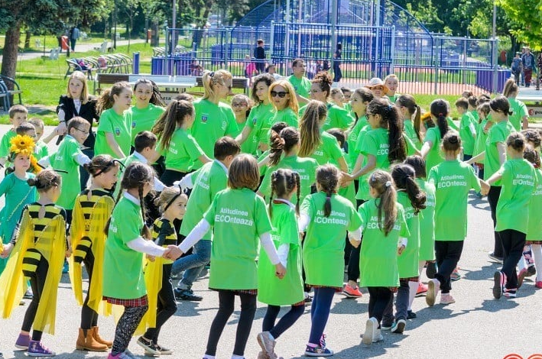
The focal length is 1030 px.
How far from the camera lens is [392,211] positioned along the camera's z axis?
309 inches

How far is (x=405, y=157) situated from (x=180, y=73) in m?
22.4

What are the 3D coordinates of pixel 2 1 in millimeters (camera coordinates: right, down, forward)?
(-7612, -5064, 29180)

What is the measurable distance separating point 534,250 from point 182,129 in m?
3.57

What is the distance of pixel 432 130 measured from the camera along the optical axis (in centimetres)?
1100

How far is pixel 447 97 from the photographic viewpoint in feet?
102

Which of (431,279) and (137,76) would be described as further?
(137,76)

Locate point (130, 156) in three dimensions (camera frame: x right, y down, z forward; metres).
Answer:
(-1.27, -0.20, 9.33)

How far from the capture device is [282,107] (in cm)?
1025

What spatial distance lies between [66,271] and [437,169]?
149 inches

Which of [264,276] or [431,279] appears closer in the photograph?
[264,276]

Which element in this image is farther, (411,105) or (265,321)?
(411,105)

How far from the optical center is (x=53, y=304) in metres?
7.38

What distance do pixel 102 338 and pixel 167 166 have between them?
269 centimetres

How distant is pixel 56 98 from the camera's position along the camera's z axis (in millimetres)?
30432

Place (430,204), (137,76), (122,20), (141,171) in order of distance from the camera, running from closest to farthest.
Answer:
(141,171) < (430,204) < (137,76) < (122,20)

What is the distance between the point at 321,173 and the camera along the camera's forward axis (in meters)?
7.50

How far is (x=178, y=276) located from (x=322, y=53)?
23.0 m

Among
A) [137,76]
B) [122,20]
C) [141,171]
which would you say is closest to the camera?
[141,171]

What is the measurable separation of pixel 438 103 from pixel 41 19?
21082 mm

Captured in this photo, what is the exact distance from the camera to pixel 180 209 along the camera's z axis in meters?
7.75

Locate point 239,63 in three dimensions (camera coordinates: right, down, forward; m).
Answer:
(-1.01, -3.72, 33.09)

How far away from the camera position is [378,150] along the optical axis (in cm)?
933
